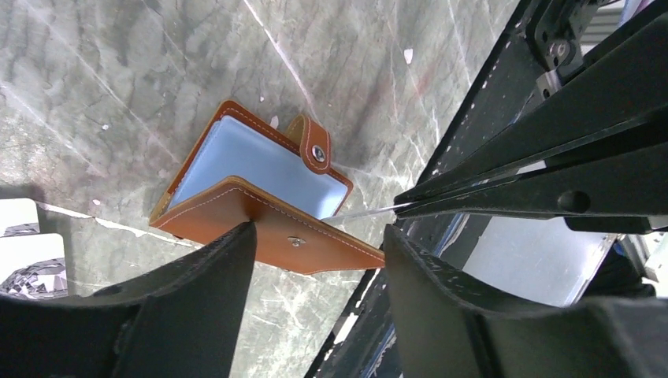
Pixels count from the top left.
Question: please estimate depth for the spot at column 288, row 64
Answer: 189 mm

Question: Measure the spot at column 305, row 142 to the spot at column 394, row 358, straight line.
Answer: 264 mm

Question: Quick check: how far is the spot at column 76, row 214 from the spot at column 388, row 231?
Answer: 144 mm

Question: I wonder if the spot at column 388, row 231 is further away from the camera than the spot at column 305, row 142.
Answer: No

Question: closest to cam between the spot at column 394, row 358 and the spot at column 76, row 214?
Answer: The spot at column 76, row 214

